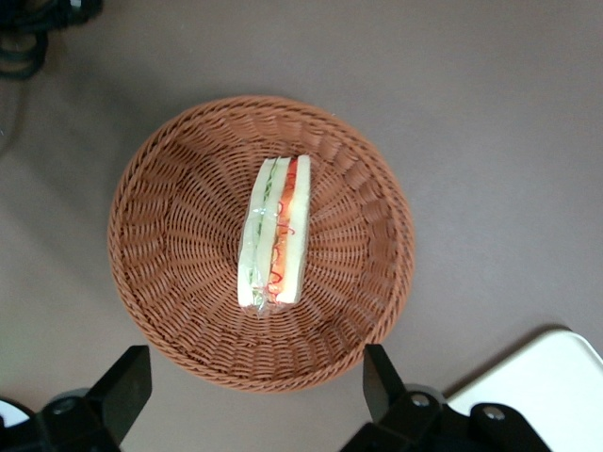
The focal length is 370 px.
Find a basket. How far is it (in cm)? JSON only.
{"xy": [170, 226], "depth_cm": 38.4}
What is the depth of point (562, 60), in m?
0.348
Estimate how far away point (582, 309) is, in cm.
39.8
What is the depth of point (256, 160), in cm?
36.6
